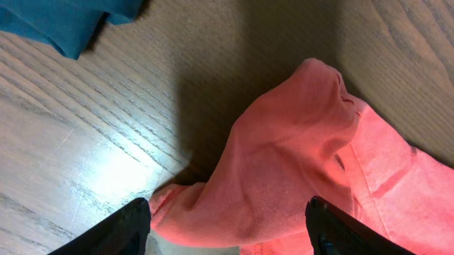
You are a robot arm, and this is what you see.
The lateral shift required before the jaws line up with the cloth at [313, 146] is 6 centimeters to the right.
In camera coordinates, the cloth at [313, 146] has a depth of 15 centimeters.
